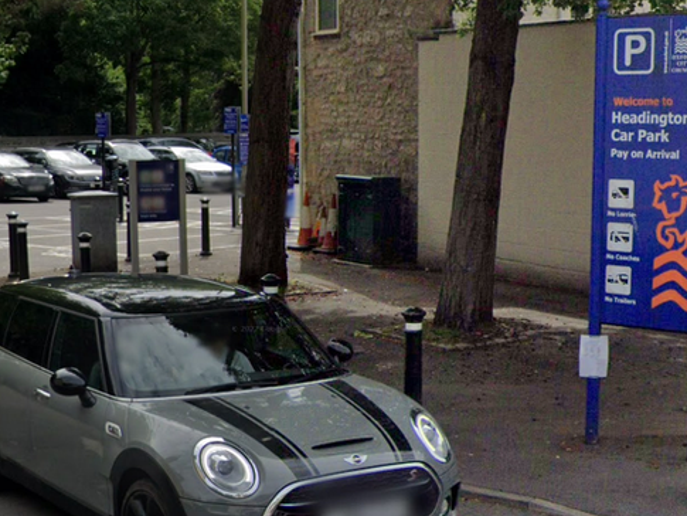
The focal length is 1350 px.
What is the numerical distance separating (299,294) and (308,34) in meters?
6.43

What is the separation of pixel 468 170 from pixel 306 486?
26.2 feet

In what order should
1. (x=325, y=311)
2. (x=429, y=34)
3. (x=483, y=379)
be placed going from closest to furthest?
(x=483, y=379)
(x=325, y=311)
(x=429, y=34)

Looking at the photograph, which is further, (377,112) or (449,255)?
(377,112)

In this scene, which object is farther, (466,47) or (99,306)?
(466,47)

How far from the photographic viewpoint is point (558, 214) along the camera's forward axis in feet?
58.6

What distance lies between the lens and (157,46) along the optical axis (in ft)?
177

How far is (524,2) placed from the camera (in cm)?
1562

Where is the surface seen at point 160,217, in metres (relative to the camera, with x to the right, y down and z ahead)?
(-2.35, -0.52, 17.21)

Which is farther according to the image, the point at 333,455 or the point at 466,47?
the point at 466,47

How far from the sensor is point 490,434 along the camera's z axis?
10.6m

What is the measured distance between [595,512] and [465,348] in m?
5.31

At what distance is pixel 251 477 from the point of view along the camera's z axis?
665 cm

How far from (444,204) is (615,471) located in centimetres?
1054

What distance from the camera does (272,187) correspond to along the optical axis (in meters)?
17.3

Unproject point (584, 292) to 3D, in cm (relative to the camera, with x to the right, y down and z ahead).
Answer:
(308, 45, 1767)

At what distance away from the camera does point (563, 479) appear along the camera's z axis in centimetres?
932

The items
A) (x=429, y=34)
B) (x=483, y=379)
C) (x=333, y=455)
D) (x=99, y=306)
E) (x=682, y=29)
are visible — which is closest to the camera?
(x=333, y=455)

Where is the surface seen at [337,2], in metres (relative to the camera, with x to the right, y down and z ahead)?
(-0.10, -4.09, 21.82)

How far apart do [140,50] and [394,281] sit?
37.6m

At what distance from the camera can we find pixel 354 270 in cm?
2027

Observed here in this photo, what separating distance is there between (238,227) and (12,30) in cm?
2999

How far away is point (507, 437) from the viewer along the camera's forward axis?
1049 centimetres
